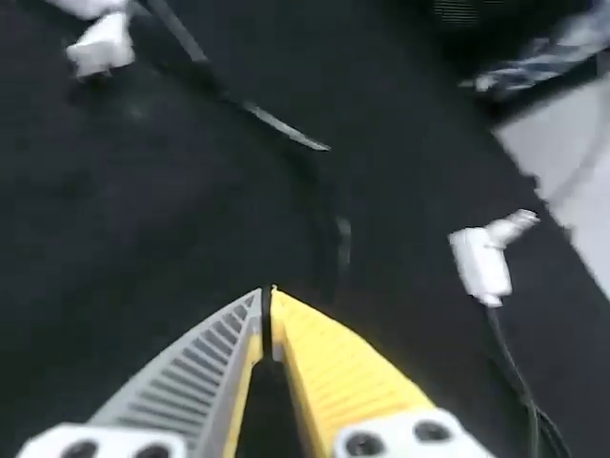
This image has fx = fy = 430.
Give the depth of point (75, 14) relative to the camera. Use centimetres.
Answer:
21.6 cm
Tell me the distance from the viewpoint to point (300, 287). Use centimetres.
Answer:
24.3 cm
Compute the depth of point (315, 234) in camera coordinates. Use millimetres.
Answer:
262 mm
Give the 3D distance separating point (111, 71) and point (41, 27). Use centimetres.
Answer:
3.5 cm
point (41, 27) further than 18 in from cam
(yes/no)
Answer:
no
